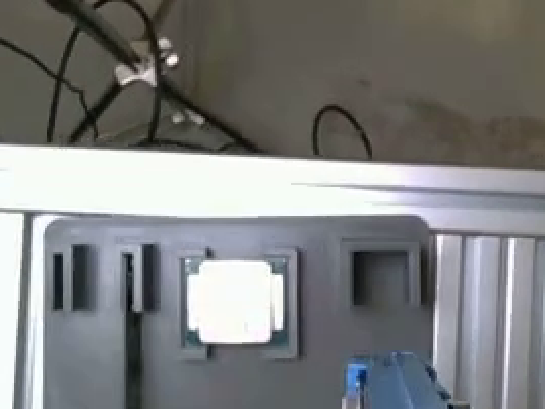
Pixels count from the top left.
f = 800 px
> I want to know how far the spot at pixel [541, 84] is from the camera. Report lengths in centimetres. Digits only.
127
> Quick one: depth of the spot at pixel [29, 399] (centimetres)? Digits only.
44
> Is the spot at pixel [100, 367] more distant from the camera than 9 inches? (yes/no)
Yes.
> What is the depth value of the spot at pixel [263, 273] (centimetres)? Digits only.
42
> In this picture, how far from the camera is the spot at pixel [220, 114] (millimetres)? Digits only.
1291
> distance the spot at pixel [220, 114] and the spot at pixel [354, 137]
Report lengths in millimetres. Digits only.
216
